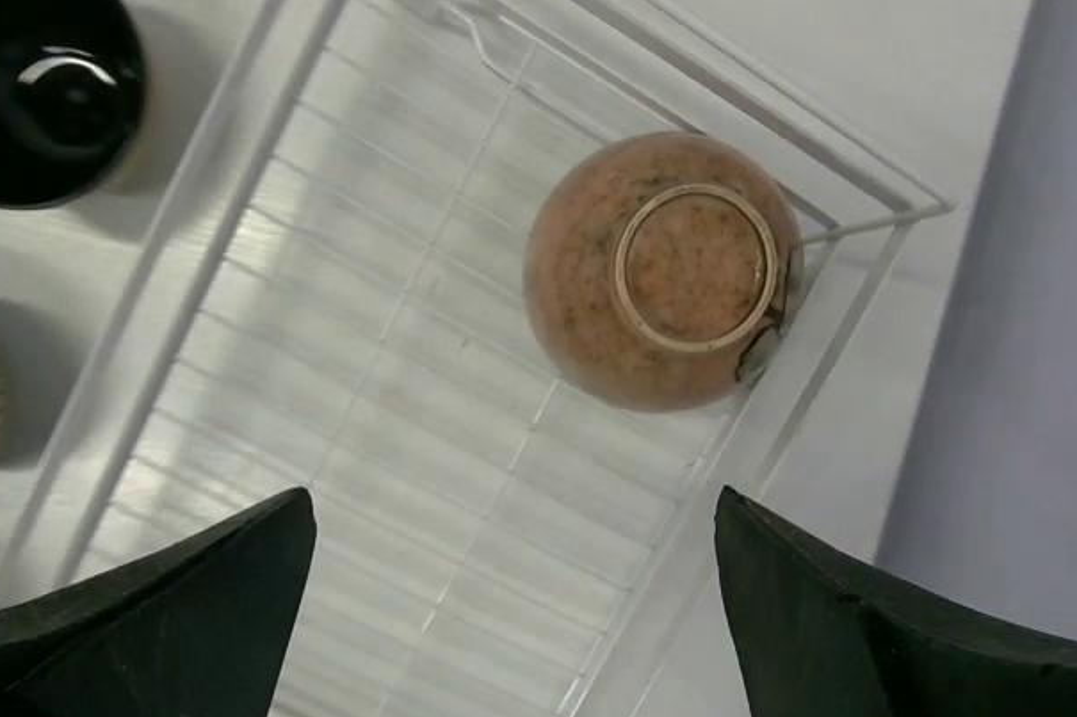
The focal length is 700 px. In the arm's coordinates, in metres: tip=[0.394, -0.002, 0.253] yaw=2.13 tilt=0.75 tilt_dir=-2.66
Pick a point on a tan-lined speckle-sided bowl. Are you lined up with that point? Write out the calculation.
Tan-lined speckle-sided bowl: at (661, 255)
Where the gripper would land if lowered vertically: (498, 397)
Error right in the image ≈ 0.064 m
Error up in the image ≈ 0.066 m
Image right, in the arm's axes = (cos(yaw), sin(yaw)) = (cos(2.13), sin(2.13)) = (-0.531, 0.848)
Image up, in the arm's axes = (-sin(yaw), cos(yaw)) = (-0.848, -0.531)
Move = error right × image right + error up × image up = 0.064 × (-0.531, 0.848) + 0.066 × (-0.848, -0.531) = (-0.090, 0.019) m
New position = tip + move = (0.394, -0.002) + (-0.090, 0.019) = (0.304, 0.017) m
Length of the move = √((-0.090)² + 0.019²) = 0.092 m
Lined up (within 0.02 m)? 0.092 ≥ 0.02, so no
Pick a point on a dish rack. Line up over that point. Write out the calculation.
Dish rack: at (333, 344)
Where the gripper would land if lowered vertically: (498, 397)
Error right in the image ≈ -0.088 m
Error up in the image ≈ 0.030 m
Image right, in the arm's axes = (cos(yaw), sin(yaw)) = (cos(2.13), sin(2.13)) = (-0.531, 0.848)
Image up, in the arm's axes = (-sin(yaw), cos(yaw)) = (-0.848, -0.531)
Move = error right × image right + error up × image up = -0.088 × (-0.531, 0.848) + 0.030 × (-0.848, -0.531) = (0.021, -0.091) m
New position = tip + move = (0.394, -0.002) + (0.021, -0.091) = (0.415, -0.093) m
Length of the move = √(0.021² + (-0.091)²) = 0.093 m
Lined up already (within 0.02 m)? 0.093 ≥ 0.02, so no
